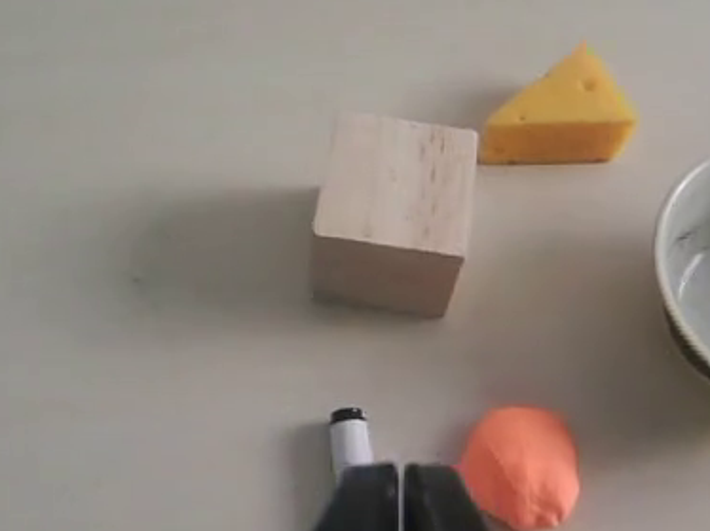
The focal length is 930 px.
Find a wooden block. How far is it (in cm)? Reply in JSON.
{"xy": [393, 209], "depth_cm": 36.9}
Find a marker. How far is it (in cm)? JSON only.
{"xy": [348, 423], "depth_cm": 37.4}
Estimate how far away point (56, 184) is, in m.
0.428
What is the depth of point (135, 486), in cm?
37.0
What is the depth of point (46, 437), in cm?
37.6
